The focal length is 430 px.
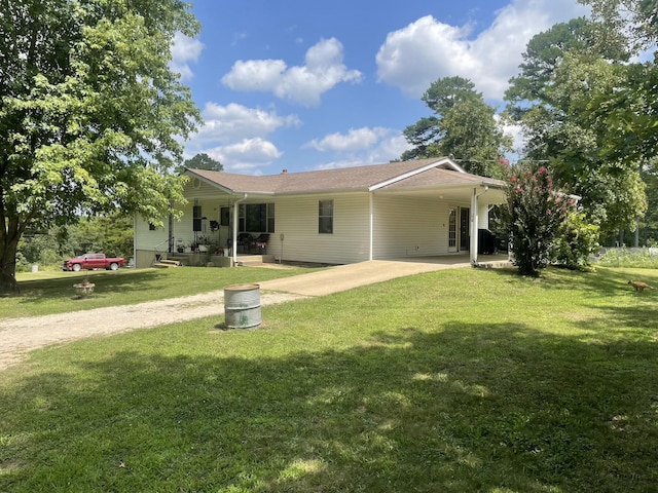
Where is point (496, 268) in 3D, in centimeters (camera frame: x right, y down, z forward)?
(515, 68, 1327)

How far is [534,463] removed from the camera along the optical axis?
9.61 feet

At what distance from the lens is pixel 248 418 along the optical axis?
11.8ft

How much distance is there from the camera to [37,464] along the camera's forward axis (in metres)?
2.94

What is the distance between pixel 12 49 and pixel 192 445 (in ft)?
40.3

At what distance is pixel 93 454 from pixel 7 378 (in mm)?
2440

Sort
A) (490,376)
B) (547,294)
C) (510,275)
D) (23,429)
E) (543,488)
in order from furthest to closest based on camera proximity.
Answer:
(510,275)
(547,294)
(490,376)
(23,429)
(543,488)

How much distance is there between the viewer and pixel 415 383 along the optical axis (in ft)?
14.4

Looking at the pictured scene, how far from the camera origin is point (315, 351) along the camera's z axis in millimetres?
5461

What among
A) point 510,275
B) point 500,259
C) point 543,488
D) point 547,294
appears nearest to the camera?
point 543,488

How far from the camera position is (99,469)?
285 centimetres

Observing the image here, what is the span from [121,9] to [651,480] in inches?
544

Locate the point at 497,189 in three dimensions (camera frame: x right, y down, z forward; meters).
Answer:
(5.25, -1.78, 13.45)

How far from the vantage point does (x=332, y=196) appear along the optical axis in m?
16.6

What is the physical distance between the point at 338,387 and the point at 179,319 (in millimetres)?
4372

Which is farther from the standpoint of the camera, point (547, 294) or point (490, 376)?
point (547, 294)

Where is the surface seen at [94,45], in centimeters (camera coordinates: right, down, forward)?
(-548, -469, 1005)

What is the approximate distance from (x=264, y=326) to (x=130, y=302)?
14.8ft

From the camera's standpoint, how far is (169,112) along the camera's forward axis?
12.8 metres

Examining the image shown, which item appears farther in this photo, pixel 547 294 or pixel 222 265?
pixel 222 265

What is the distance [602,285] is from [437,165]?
8.33m

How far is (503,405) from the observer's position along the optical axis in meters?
3.87

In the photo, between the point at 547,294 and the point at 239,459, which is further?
the point at 547,294
